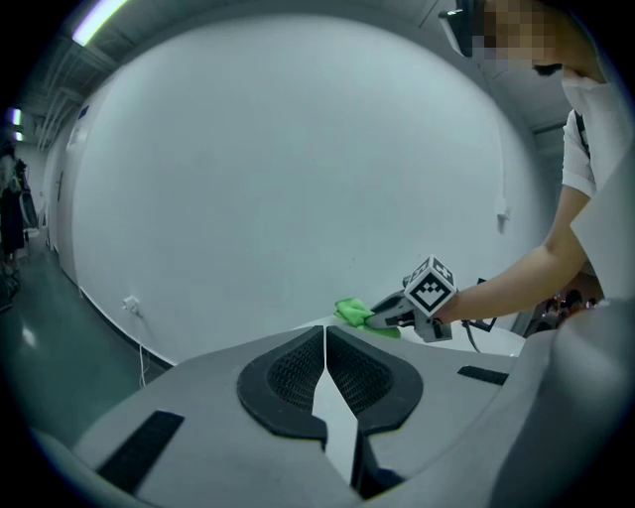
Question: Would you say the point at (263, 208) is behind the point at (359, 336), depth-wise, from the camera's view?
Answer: Yes

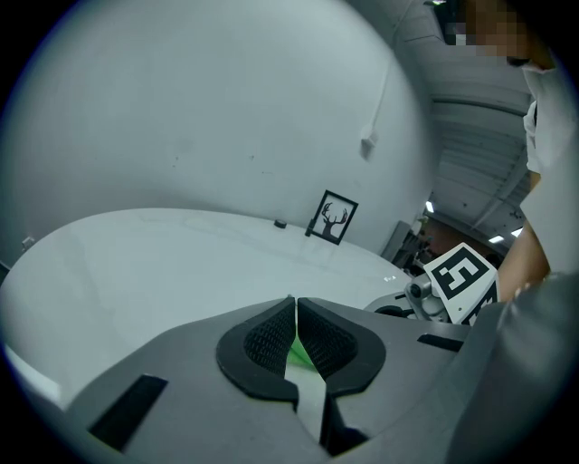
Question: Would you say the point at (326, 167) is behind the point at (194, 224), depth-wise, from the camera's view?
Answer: Yes

